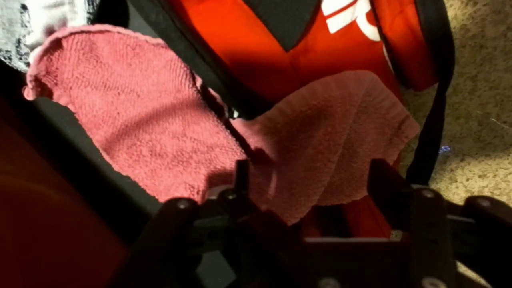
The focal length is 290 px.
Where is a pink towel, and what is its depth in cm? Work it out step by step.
Pixel: (147, 112)
Edge pixels: (23, 93), (393, 159)
Size in the image = √((393 - 23)² + (159 - 93)²) = 376 px
True size ≈ 25.4 cm
Distance from the camera = focal length × true size / size in the image = 290 × 25.4 / 376 = 19.6 cm
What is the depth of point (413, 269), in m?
0.074
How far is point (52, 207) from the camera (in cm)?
23.2
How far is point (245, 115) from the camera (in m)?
0.155
